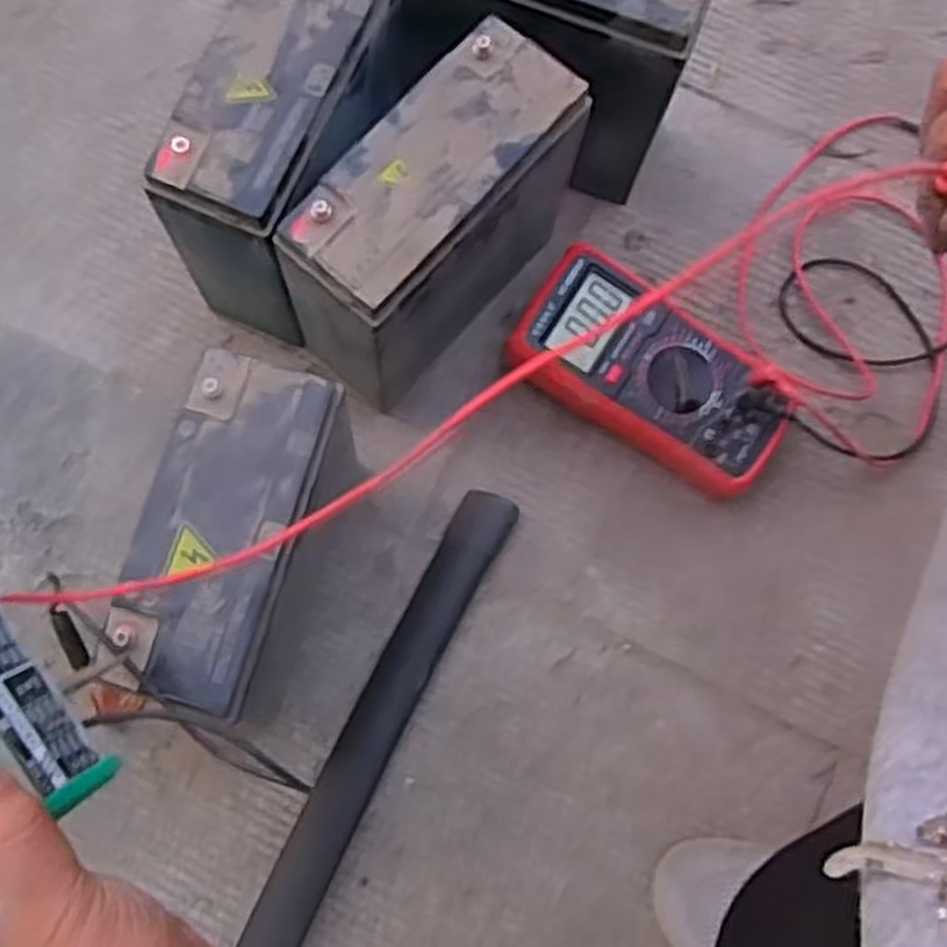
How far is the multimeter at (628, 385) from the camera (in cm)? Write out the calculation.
Opposite edges: (531, 298), (772, 457)
True size ≈ 19.0 cm
Size in the image = √((772 − 531)² + (457 − 298)²) = 289 px
Focal length ≈ 920 px
Distance from the camera = focal length × true size ÷ size in the image = 920 × 19.0 ÷ 289 = 60.5 cm
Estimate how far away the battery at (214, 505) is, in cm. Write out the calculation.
Opposite edges: (303, 371), (159, 696)
True size ≈ 20.3 cm
Size in the image = √((303 − 159)² + (696 − 371)²) = 355 px
Distance from the camera = focal length × true size ÷ size in the image = 920 × 20.3 ÷ 355 = 52.6 cm
